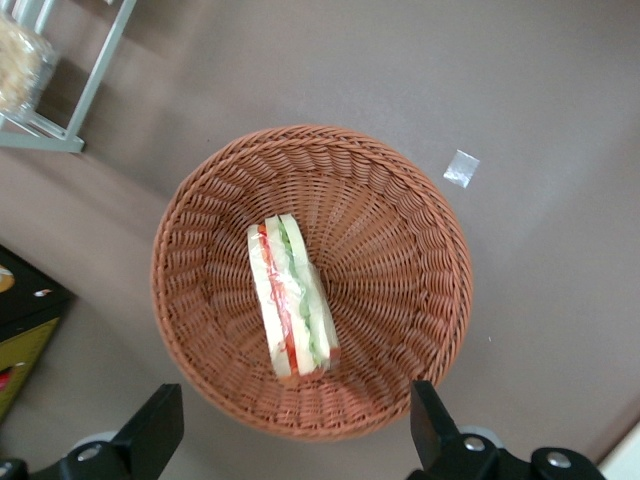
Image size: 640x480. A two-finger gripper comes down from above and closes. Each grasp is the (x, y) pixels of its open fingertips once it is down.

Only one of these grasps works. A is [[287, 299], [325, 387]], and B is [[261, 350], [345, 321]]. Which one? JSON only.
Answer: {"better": "B", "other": "slips"}

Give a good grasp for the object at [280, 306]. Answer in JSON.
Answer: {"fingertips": [[258, 344], [346, 321]]}

